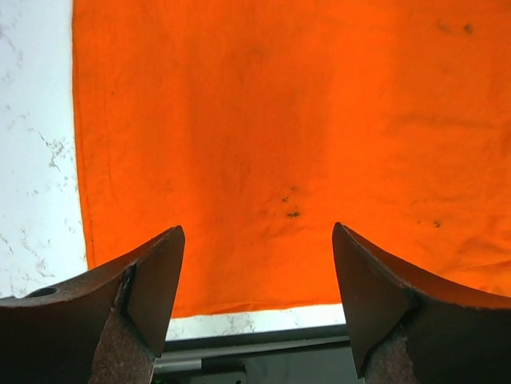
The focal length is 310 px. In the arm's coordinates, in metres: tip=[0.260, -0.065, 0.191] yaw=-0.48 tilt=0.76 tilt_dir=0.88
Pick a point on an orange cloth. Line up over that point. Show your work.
Orange cloth: pixel (251, 123)
Going straight down, the gripper lands at: (224, 187)
Gap right in the image: about 0.028 m
Gap up in the image: about 0.064 m
Image right, in the arm's axes = (cos(yaw), sin(yaw)) = (cos(-0.48), sin(-0.48)) = (0.887, -0.462)
Image up, in the arm's axes = (-sin(yaw), cos(yaw)) = (0.462, 0.887)
Move = gap right * image right + gap up * image up = 0.028 * (0.887, -0.462) + 0.064 * (0.462, 0.887) = (0.054, 0.044) m
Goal = tip + move = (0.260, -0.065) + (0.054, 0.044) = (0.314, -0.021) m
Length of the move = sqrt(0.054^2 + 0.044^2) = 0.070 m
Already lined up (within 0.02 m)? 0.070 >= 0.02, so no
